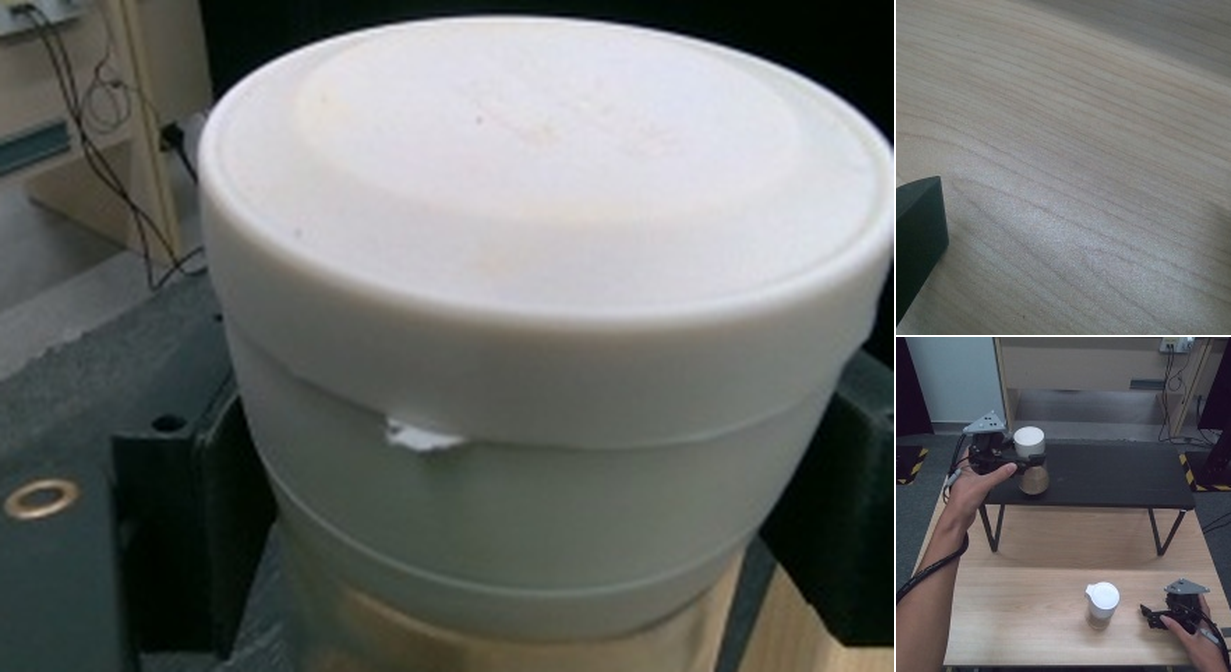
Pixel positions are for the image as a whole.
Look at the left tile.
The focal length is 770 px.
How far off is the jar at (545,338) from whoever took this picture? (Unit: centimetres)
It's roughly 5 cm from the lens.
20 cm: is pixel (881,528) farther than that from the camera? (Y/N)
N.
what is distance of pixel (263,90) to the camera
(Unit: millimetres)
The depth is 71 mm.
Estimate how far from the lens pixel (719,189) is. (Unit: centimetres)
6 cm.
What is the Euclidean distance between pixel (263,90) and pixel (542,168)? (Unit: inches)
Just about 1 in.
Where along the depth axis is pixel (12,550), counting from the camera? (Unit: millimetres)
Around 61 mm.
